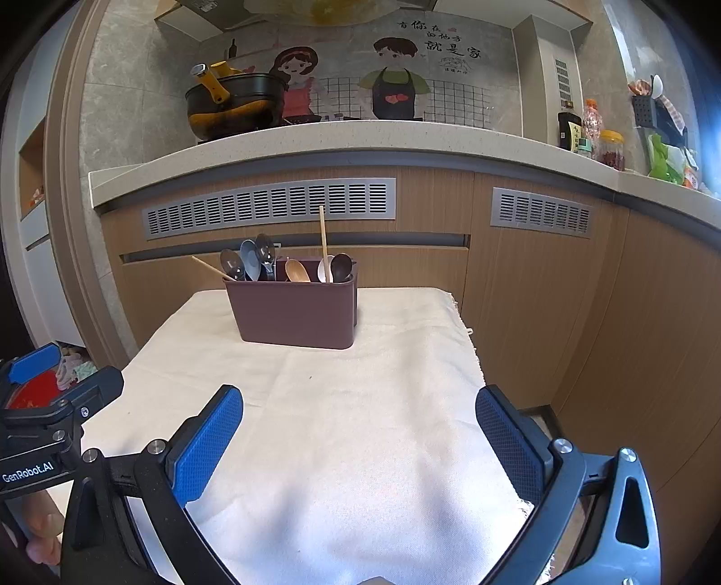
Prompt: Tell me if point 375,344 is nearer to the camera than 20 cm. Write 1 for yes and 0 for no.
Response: 0

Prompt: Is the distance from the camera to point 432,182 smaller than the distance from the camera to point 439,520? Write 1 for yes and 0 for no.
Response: 0

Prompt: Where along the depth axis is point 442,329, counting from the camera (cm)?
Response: Close to 39.9 cm.

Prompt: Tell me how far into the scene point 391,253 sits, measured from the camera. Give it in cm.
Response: Close to 52.2 cm.

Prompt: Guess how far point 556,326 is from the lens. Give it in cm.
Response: The depth is 58.0 cm.

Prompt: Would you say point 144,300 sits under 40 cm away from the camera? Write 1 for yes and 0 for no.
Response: 0

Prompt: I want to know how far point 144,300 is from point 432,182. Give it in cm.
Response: It comes to 76.2 cm.

